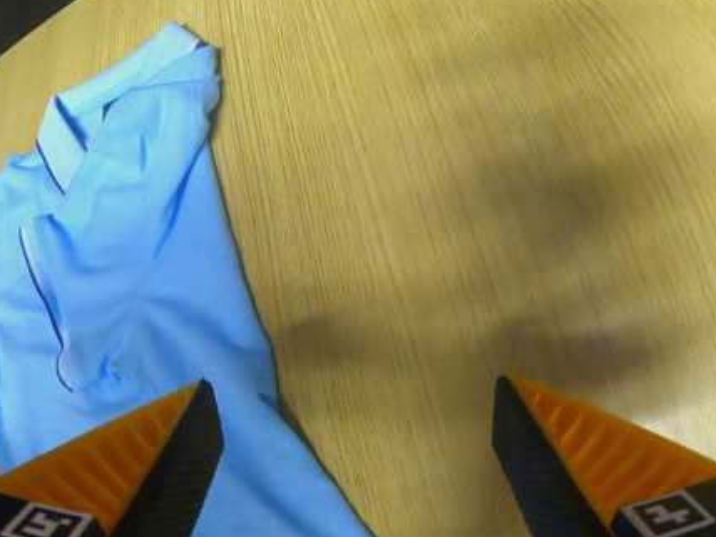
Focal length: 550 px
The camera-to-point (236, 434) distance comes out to 25.4cm.
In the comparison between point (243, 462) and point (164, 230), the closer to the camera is point (243, 462).
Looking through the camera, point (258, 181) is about 29.0cm away.
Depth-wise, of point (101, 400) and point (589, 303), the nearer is point (589, 303).
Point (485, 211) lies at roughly 23.5cm from the camera.
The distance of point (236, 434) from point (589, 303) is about 17.7cm.
